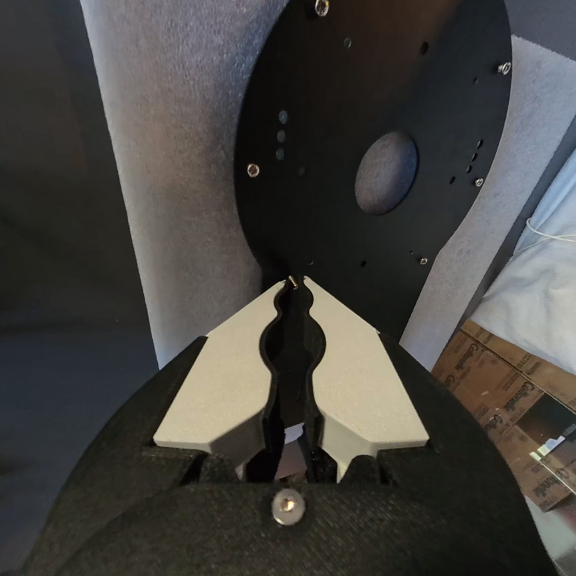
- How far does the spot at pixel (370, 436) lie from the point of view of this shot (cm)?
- About 6.2 cm
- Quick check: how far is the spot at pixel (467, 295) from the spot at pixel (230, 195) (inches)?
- About 9.6 in
